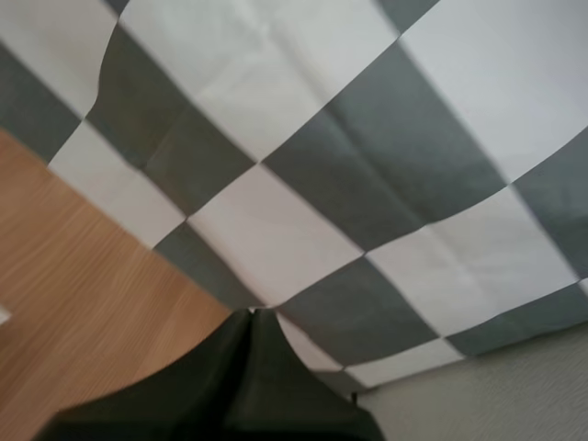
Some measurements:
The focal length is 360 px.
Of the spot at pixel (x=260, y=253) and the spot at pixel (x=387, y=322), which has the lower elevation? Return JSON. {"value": "spot at pixel (x=260, y=253)"}
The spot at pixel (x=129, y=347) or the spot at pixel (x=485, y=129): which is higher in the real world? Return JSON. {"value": "spot at pixel (x=485, y=129)"}
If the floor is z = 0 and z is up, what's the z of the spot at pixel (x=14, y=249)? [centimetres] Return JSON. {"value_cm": 0.0}
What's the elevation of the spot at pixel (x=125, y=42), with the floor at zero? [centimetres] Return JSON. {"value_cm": 21.3}
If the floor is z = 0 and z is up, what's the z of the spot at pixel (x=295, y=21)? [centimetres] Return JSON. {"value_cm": 33.2}
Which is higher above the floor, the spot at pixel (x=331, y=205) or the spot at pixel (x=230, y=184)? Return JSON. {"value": "spot at pixel (x=331, y=205)"}
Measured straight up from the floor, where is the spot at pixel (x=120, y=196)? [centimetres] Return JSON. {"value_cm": 3.5}
